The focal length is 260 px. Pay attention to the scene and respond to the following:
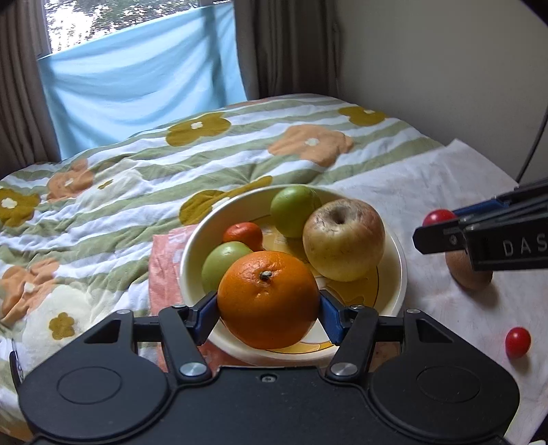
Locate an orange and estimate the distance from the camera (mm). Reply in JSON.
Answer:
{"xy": [268, 298], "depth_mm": 122}

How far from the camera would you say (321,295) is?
0.132 m

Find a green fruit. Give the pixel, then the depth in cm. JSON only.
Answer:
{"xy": [294, 210], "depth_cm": 24.4}

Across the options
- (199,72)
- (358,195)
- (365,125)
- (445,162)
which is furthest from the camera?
(199,72)

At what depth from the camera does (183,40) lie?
3.394 ft

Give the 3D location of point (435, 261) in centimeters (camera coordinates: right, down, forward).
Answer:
(18.8, 2.6, 24.2)

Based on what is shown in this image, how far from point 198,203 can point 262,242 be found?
0.439m

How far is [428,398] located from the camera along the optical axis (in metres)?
0.043

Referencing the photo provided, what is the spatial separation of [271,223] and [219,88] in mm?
1404

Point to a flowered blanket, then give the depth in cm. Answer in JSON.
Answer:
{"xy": [137, 178], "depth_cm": 74.9}

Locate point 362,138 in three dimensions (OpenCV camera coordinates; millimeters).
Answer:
(345, -366, 840)

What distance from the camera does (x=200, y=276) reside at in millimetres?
226

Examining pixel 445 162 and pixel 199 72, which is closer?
pixel 445 162

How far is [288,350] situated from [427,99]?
3.913 ft

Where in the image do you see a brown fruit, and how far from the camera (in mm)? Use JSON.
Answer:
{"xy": [464, 270], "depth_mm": 204}

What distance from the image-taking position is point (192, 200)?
662 millimetres

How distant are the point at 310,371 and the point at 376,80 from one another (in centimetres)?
143.3

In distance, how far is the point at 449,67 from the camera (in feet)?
2.168

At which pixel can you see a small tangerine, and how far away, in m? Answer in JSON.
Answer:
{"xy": [244, 234], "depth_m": 0.242}

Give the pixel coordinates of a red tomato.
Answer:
[438,216]

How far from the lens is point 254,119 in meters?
0.968

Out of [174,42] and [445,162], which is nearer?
[445,162]

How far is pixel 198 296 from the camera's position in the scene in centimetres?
20.7
